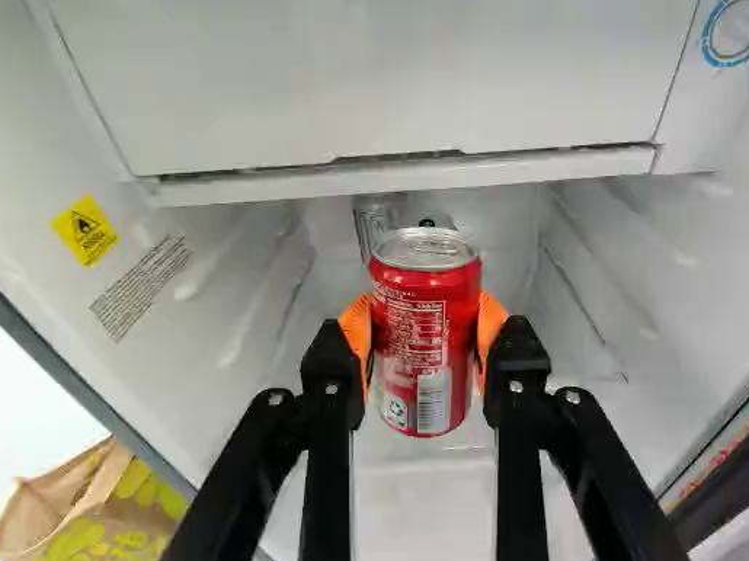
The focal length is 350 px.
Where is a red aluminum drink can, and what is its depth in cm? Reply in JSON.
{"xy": [425, 340], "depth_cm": 16.9}
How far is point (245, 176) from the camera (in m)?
0.229
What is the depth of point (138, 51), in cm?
17.1
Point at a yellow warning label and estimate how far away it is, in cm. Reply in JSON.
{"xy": [85, 230], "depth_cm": 18.9}
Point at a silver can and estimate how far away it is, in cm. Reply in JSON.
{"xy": [374, 221], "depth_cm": 43.1}
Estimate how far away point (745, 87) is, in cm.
20.3
